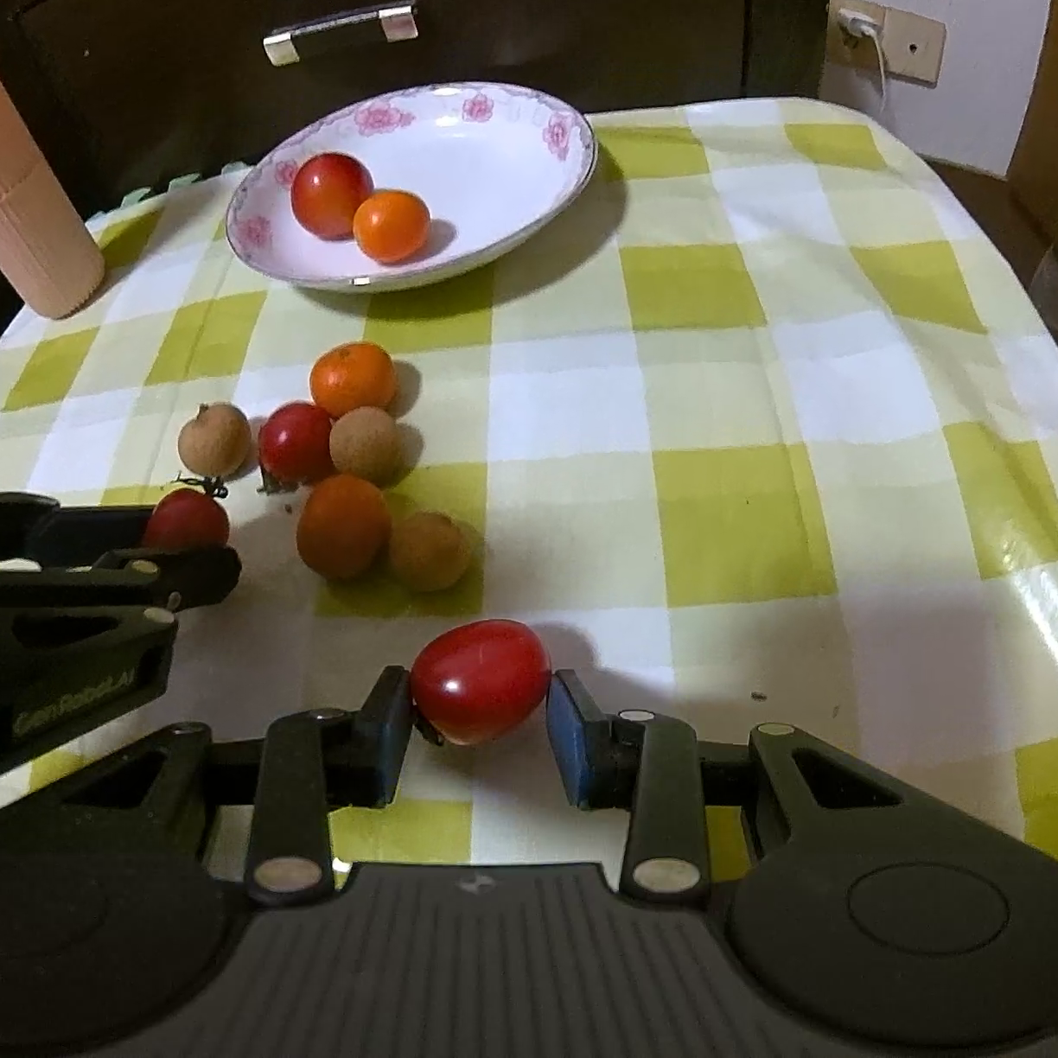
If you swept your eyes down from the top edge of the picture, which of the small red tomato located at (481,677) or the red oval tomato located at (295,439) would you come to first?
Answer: The red oval tomato
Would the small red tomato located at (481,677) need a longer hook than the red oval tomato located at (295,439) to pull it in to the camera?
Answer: No
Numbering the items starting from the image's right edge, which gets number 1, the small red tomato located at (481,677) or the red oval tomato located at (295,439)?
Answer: The small red tomato
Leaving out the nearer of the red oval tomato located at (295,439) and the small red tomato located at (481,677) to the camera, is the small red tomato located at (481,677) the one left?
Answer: No
